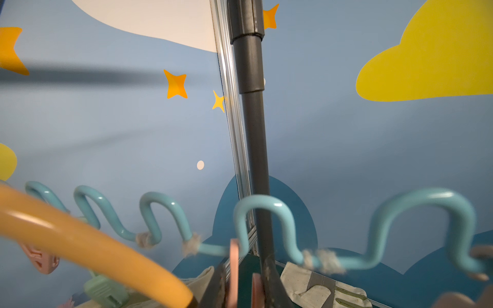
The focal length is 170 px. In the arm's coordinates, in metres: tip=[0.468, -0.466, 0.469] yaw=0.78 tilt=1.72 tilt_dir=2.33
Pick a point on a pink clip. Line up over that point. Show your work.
Pink clip: at (234, 256)
Spot straight below the gripper: (243, 265)
Offset right in the image ≈ -0.003 m
Offset up in the image ≈ -0.004 m
Image right, in the arm's axes = (cos(yaw), sin(yaw)) = (cos(0.78), sin(0.78)) = (0.711, 0.703)
Image up, in the arm's axes = (-sin(yaw), cos(yaw)) = (-0.703, 0.711)
Move = offset right * image right + offset up * image up = -0.003 * (0.711, 0.703) + (-0.004) * (-0.703, 0.711) = (0.001, -0.005) m
Goal = tip + move = (0.468, -0.466) + (0.001, -0.005) = (0.469, -0.471) m
Length of the move = sqrt(0.001^2 + (-0.005)^2) = 0.005 m
Lined up before the move (within 0.02 m)? 0.005 < 0.02, so yes
